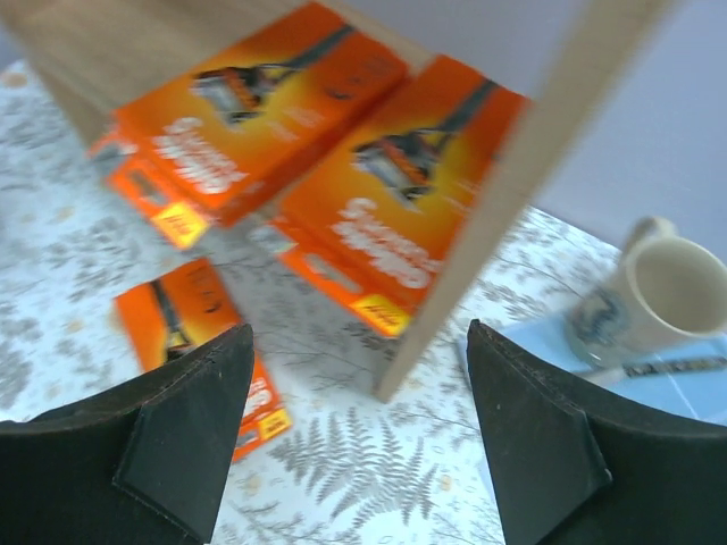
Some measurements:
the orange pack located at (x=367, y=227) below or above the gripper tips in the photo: above
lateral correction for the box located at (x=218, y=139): left
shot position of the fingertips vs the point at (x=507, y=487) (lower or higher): higher
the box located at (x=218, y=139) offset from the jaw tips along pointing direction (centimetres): 16
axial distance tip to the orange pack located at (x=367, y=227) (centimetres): 10
